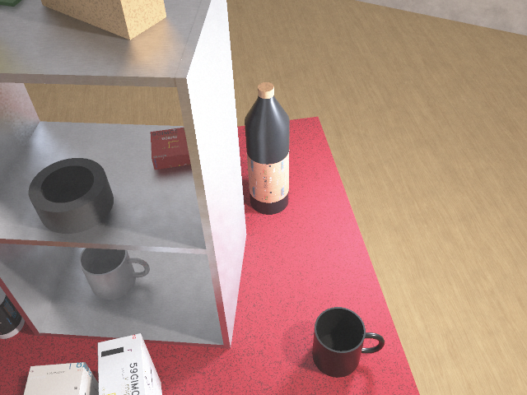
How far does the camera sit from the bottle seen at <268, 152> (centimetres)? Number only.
103.3
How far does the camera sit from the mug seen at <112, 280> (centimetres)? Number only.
97.9
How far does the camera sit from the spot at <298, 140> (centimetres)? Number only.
133.7
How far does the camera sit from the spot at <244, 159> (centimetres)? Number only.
129.6
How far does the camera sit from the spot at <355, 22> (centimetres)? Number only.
310.1
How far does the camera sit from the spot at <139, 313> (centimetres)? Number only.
99.7
